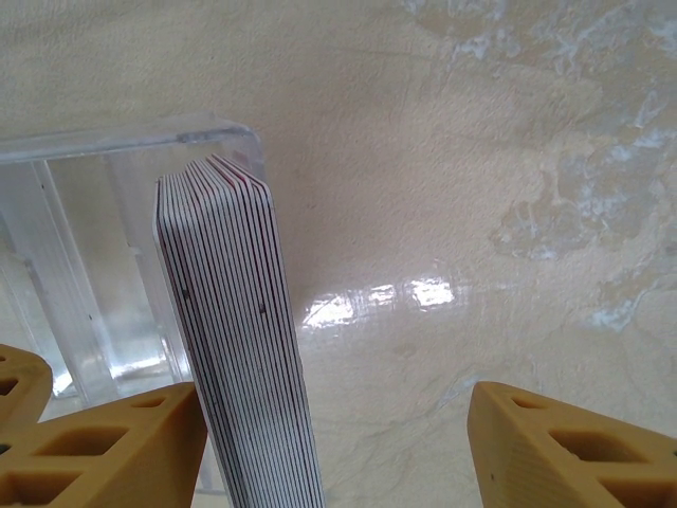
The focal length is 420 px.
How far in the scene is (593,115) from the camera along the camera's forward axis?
14.3 centimetres

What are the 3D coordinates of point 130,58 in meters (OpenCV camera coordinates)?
(-0.066, -0.062, 0.133)

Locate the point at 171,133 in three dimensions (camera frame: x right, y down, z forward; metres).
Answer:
(-0.056, -0.040, 0.142)

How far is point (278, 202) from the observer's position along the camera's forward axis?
151 millimetres

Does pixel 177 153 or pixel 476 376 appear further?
pixel 476 376

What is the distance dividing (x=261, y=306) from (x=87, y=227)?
111mm

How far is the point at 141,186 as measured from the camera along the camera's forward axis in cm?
14.9

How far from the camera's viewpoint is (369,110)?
141mm

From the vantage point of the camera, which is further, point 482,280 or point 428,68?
point 482,280

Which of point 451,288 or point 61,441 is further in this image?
point 451,288

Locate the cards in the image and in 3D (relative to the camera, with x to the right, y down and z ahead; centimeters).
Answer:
[238,339], at (-1.8, 1.6, 7.7)

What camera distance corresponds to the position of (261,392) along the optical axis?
82mm

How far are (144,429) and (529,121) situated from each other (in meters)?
0.144

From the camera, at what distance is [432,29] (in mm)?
132

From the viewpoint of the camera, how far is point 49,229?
0.153m

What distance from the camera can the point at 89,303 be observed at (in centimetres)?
16.4

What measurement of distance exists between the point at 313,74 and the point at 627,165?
11.7cm

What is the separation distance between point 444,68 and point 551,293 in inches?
3.84
